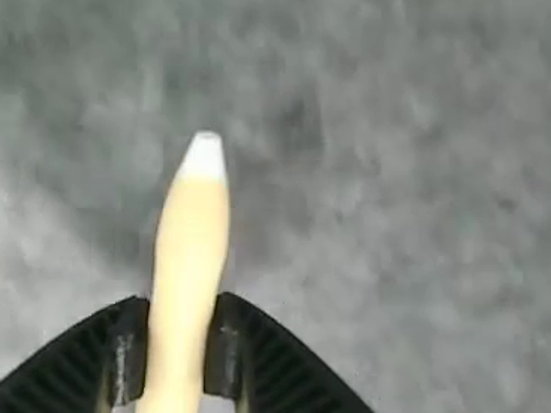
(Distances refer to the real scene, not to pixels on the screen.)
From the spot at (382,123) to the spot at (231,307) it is 43 millimeters.
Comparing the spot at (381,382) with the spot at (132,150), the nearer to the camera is the spot at (132,150).
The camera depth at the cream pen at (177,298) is 120 millimeters.
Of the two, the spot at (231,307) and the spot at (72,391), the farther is the spot at (231,307).
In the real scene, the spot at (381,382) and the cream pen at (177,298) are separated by 60 millimeters, point to point.
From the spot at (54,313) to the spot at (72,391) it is 43 millimeters.
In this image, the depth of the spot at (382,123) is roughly 121 millimeters.
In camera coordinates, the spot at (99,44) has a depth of 109 millimeters.
